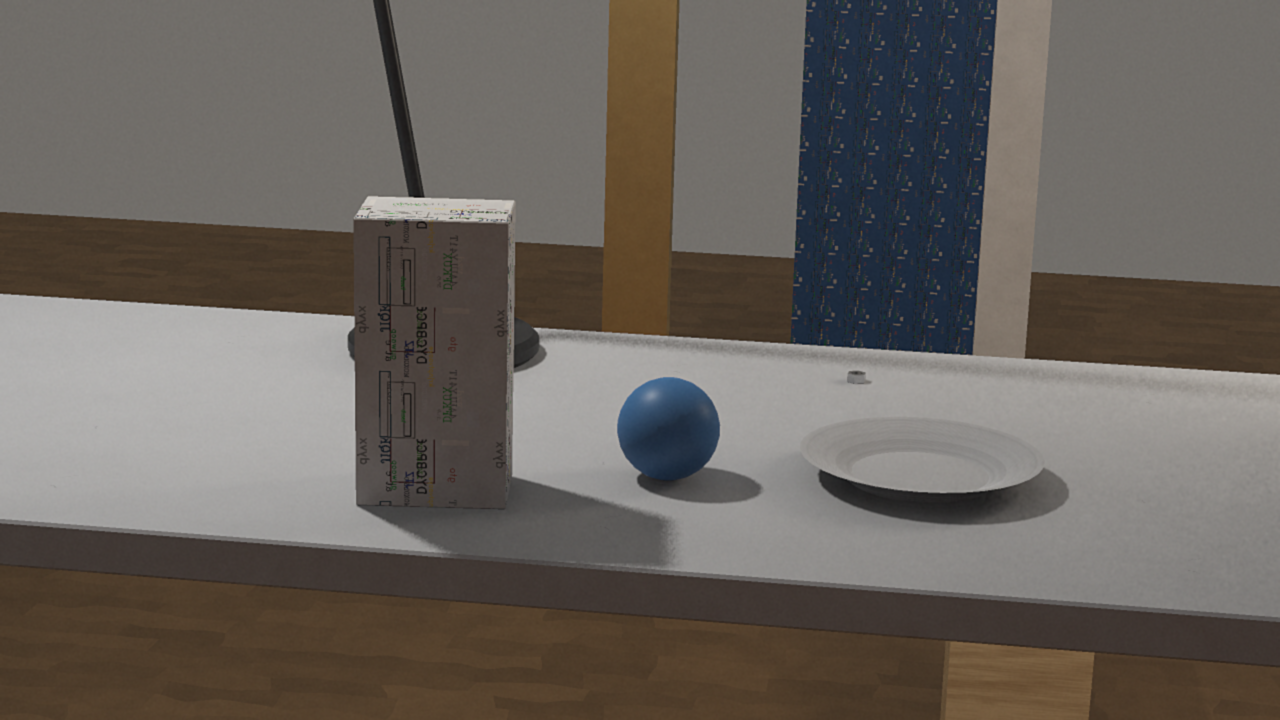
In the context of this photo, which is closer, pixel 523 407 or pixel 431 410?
pixel 431 410

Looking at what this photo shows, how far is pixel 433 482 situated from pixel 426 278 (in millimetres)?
130

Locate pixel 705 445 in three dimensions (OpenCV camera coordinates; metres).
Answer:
(0.042, 0.054, 1.409)

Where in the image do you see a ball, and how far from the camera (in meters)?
(668,428), 1.397 meters

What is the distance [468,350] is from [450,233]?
0.07m

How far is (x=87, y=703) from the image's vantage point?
3.21 metres

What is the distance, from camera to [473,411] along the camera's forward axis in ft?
4.45

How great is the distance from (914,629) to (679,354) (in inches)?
19.87

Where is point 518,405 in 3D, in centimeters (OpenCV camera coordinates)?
(-8.7, 3.3, 158.6)

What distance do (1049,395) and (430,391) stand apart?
0.52m

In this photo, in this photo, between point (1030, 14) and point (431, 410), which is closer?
point (431, 410)

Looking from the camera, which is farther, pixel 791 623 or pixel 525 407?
pixel 525 407

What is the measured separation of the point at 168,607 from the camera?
140.31 inches

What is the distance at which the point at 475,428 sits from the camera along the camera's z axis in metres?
1.36

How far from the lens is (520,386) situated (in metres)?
1.63

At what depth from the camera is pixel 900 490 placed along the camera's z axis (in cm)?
137.8

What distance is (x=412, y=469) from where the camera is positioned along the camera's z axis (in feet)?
4.48

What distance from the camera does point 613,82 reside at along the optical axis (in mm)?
3849
